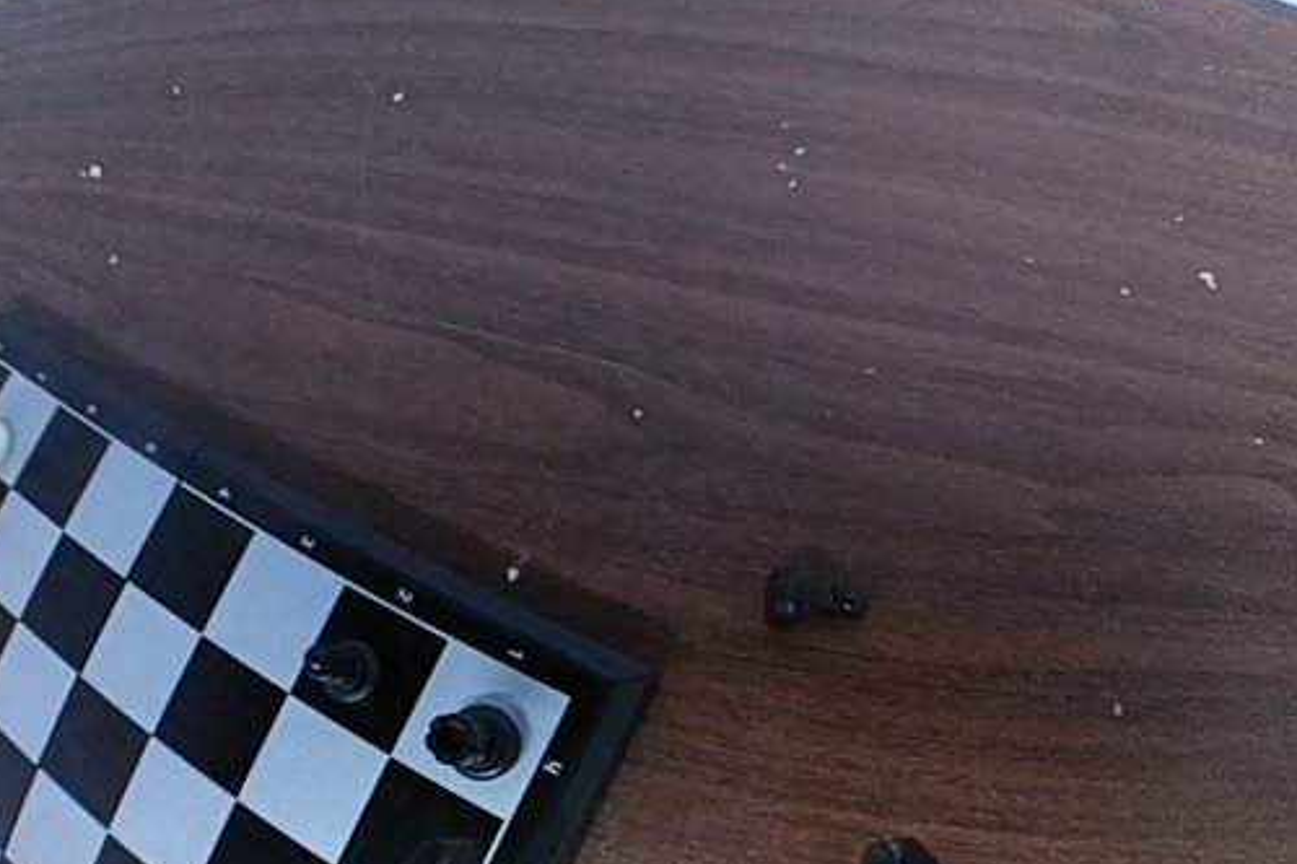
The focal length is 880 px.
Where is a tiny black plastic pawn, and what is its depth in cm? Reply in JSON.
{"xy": [795, 595], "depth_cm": 21.3}
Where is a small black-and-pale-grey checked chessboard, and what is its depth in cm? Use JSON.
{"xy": [128, 826], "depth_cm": 18.7}
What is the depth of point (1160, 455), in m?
0.218
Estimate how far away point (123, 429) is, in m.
0.234
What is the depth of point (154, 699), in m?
0.200
